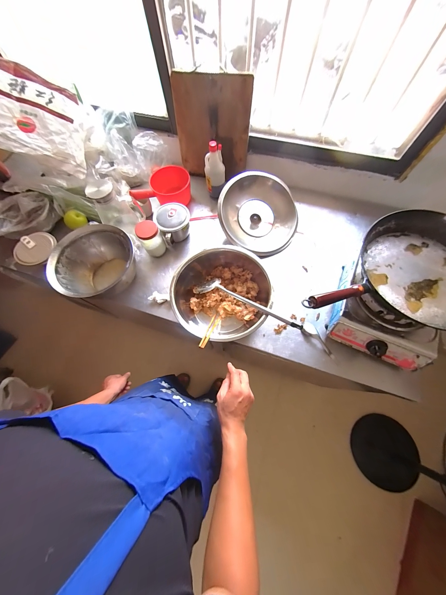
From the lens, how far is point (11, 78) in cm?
68.1

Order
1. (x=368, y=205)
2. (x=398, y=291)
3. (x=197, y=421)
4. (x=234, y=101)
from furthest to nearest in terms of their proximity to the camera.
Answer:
1. (x=368, y=205)
2. (x=234, y=101)
3. (x=398, y=291)
4. (x=197, y=421)

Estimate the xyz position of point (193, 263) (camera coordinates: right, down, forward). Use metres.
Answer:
(-0.121, -0.139, 0.786)

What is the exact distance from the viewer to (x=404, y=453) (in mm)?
1124

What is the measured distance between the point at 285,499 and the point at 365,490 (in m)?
0.47

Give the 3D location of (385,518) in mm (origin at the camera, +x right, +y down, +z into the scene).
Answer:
(901, 1225, 1079)

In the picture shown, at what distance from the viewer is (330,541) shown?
108.0 cm

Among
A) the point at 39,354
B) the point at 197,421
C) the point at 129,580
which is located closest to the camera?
the point at 129,580

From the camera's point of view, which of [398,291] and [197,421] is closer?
[197,421]

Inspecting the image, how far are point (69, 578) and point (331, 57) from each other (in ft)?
5.84

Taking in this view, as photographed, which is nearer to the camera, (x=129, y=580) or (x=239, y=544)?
(x=129, y=580)

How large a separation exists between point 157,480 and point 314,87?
1.27m

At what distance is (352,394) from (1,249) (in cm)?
215.7

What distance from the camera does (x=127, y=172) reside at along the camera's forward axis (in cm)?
90.3

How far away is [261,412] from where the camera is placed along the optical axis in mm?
1496

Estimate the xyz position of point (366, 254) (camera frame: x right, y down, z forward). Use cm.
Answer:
(43.3, -12.9, 58.7)

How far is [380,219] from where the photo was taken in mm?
568

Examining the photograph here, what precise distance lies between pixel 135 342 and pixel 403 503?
2000mm

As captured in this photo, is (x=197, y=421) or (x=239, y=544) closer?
(x=239, y=544)

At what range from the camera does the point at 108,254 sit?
0.80 m

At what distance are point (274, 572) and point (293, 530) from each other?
20.4 cm

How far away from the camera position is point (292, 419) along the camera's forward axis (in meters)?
1.41

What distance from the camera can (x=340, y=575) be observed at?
1.01 metres
